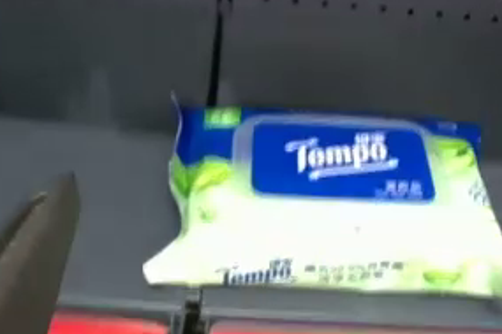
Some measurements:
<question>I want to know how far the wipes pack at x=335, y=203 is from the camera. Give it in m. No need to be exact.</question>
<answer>0.30 meters</answer>
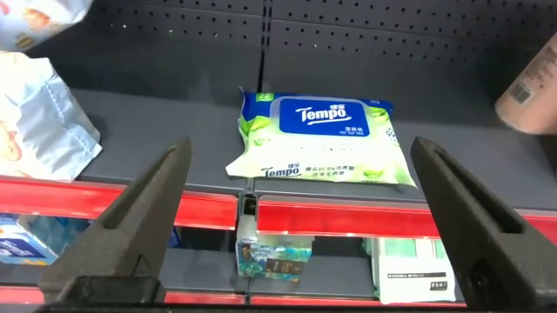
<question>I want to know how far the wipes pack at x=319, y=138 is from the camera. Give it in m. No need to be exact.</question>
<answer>0.30 meters</answer>
